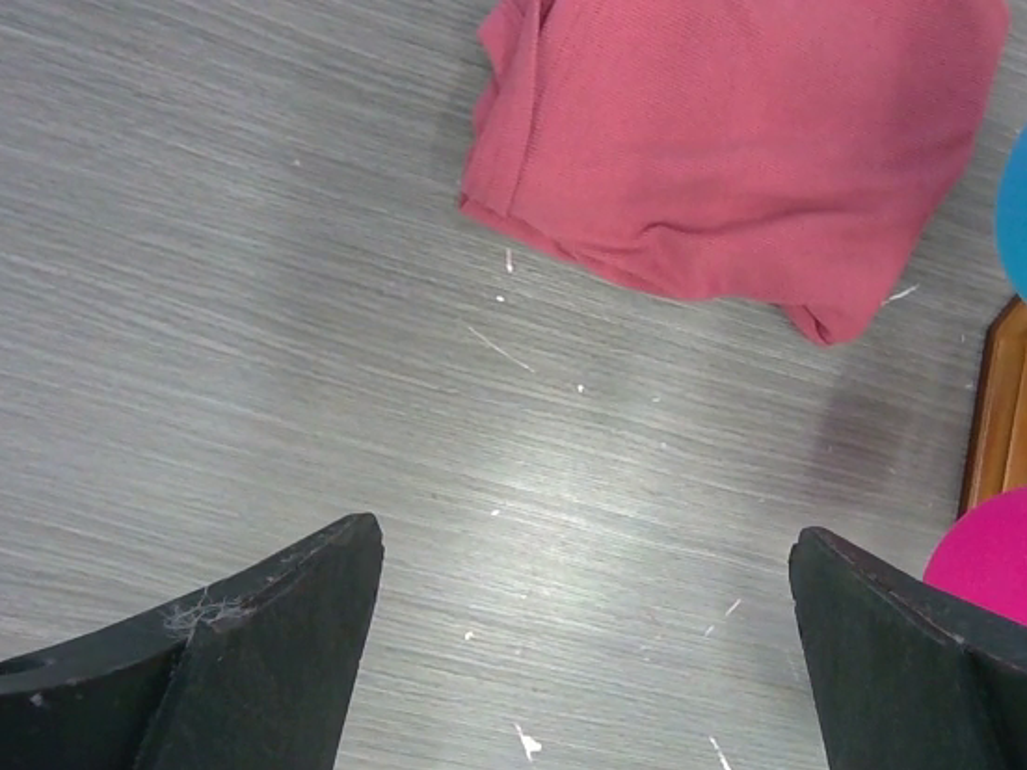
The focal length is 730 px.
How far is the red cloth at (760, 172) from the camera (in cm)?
31.6
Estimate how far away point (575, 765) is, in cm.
38.5
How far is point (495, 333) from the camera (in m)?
0.34
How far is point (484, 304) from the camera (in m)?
0.34
